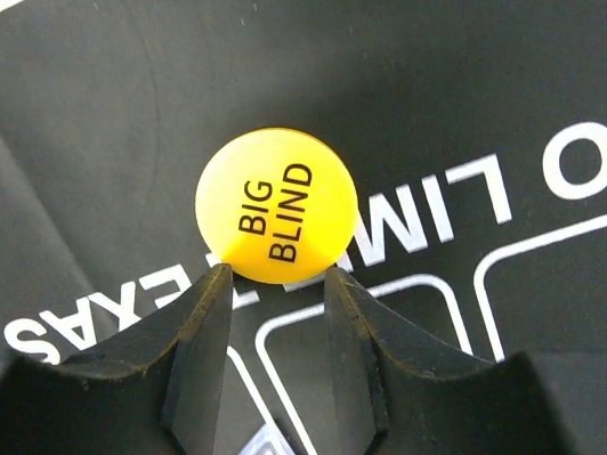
So how far away from us is the yellow button seen at <276, 205> in this picture, in cm?
Answer: around 13.4 centimeters
What's the range from the camera to the spot at <289, 50>, in cm?
Answer: around 12.6 centimeters
distance camera the spot at <344, 348>
(Unit: cm)
Answer: around 10.4 centimeters
